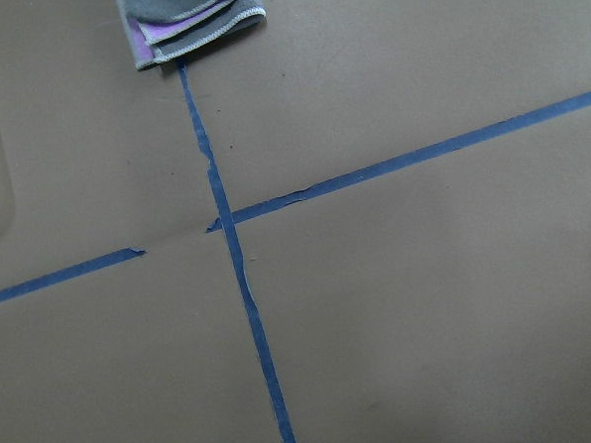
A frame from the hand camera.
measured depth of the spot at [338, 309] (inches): 14
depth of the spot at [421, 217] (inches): 14
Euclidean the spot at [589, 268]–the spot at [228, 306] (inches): 11
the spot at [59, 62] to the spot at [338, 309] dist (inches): 13
